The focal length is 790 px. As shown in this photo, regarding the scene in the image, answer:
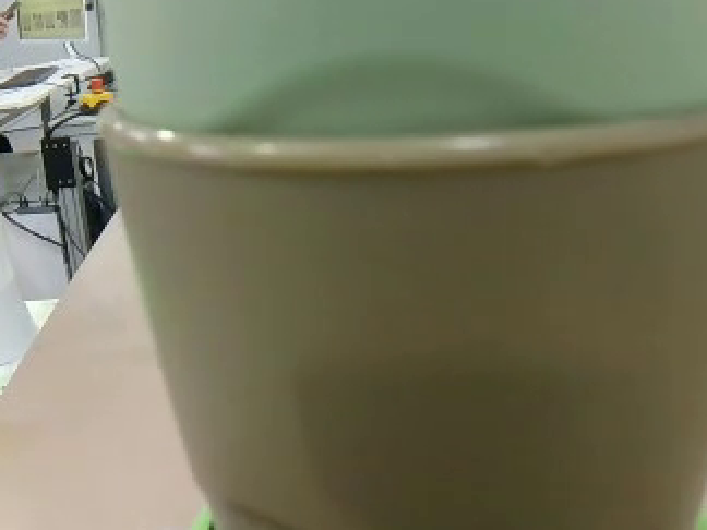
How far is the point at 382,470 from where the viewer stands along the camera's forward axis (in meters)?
0.070

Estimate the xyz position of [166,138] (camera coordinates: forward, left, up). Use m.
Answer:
(0.064, 0.016, 0.011)

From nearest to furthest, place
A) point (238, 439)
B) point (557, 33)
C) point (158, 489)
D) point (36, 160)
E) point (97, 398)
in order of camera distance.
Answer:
point (557, 33) → point (238, 439) → point (158, 489) → point (97, 398) → point (36, 160)

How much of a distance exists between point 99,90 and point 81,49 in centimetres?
100.1

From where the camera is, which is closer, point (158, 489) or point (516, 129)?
point (516, 129)

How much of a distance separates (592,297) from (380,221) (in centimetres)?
1.8

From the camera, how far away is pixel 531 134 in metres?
0.056

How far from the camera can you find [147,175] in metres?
0.067

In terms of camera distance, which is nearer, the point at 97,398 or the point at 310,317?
the point at 310,317

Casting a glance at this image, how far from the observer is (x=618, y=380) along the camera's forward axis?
6.6cm

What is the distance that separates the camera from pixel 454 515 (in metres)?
0.072

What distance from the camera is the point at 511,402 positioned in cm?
6.5

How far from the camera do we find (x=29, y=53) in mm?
3318

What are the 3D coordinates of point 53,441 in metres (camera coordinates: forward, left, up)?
(0.454, 0.186, -0.110)

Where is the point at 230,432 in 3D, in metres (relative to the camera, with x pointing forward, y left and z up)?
(0.076, 0.012, -0.017)

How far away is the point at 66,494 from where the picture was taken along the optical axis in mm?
404

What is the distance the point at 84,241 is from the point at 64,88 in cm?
56.5

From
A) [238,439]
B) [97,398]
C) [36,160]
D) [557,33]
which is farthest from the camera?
[36,160]

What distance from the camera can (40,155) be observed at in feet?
8.052

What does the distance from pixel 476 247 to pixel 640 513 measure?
39mm

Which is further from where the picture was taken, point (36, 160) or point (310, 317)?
point (36, 160)
